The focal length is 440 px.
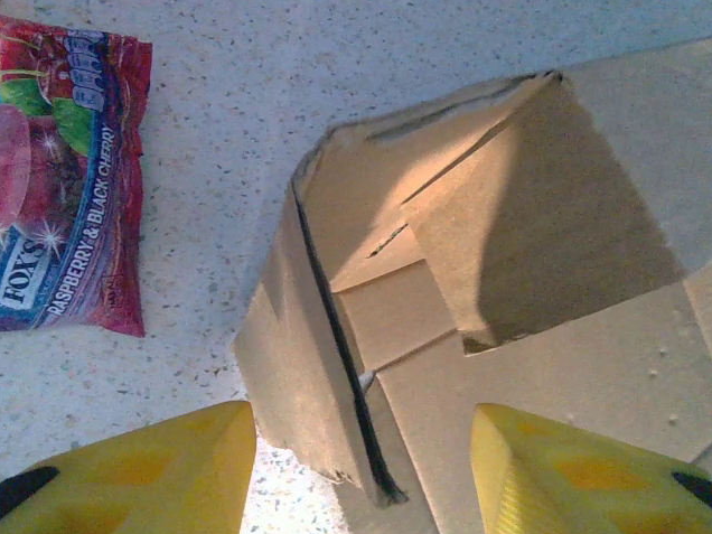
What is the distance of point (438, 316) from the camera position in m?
0.244

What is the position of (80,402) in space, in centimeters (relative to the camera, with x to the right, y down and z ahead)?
(-11.5, 5.7, 18.0)

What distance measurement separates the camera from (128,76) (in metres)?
0.184

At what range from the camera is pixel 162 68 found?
0.215 meters

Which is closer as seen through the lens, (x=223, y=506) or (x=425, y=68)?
(x=223, y=506)

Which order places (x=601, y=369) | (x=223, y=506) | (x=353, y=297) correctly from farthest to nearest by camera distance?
(x=601, y=369)
(x=353, y=297)
(x=223, y=506)

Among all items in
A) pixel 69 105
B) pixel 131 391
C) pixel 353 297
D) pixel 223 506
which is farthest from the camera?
pixel 353 297

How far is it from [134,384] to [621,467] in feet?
0.609

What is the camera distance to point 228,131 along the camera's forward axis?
223mm

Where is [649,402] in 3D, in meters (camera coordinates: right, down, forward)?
(0.195, 0.090, 0.286)

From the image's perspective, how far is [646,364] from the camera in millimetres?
289

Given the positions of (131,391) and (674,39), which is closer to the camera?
(131,391)

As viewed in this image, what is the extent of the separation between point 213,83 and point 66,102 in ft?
0.260

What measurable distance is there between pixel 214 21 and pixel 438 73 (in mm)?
138

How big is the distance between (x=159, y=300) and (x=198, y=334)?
0.023 metres

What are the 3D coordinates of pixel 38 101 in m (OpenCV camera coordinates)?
(-0.116, -0.060, 0.157)

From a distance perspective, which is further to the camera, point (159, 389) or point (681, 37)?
point (681, 37)

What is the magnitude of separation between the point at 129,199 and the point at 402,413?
0.167 metres

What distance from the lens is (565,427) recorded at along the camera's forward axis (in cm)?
7.7

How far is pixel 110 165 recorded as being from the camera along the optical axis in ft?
0.559

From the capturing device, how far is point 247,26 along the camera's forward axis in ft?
0.774

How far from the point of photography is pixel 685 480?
0.060m

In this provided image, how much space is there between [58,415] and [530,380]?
0.790 feet
